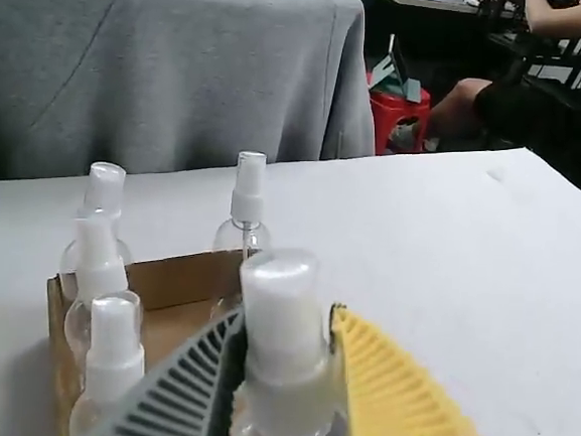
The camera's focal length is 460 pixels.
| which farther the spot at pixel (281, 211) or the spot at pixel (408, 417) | The spot at pixel (281, 211). |
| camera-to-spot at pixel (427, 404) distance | 9 centimeters. |
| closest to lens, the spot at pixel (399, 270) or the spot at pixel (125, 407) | The spot at pixel (125, 407). |
